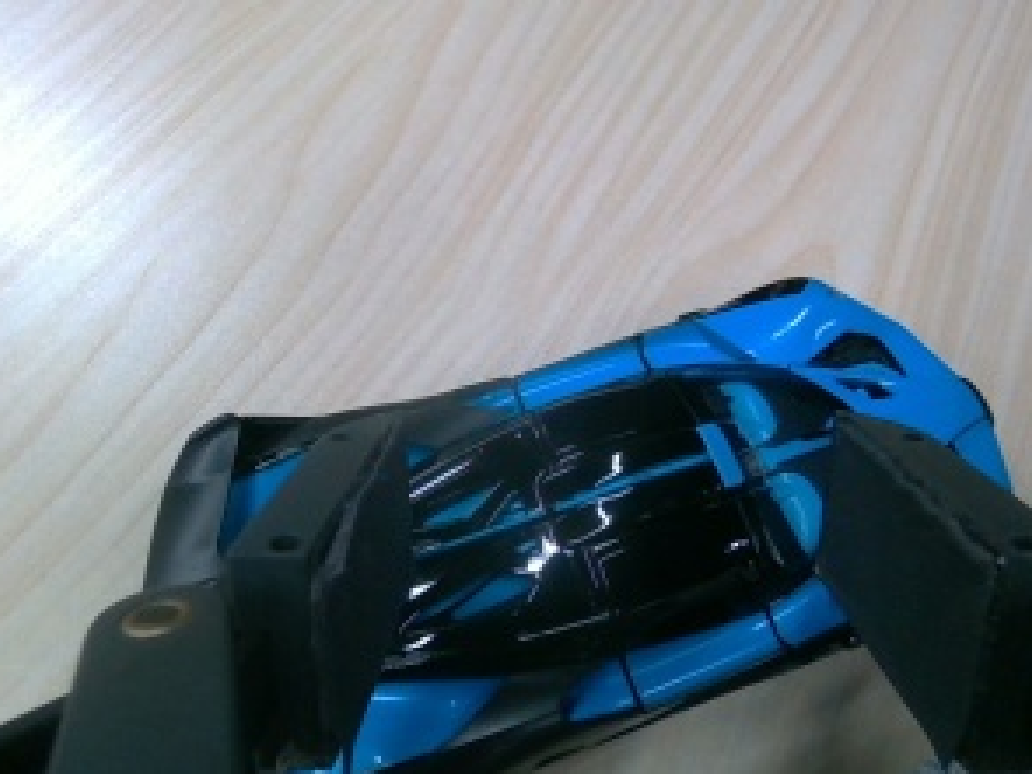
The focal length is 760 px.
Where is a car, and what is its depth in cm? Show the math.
Pixel: (606, 586)
Edges: (522, 377), (653, 716)
Apparent span = √((653 − 522)² + (716 − 377)²) = 363 px
True span ≈ 6.1 cm
Depth = focal length × true span ÷ apparent span = 760 × 6.1 ÷ 363 = 12.8 cm
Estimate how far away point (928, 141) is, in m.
0.205
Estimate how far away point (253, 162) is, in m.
0.195
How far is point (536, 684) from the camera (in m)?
0.115
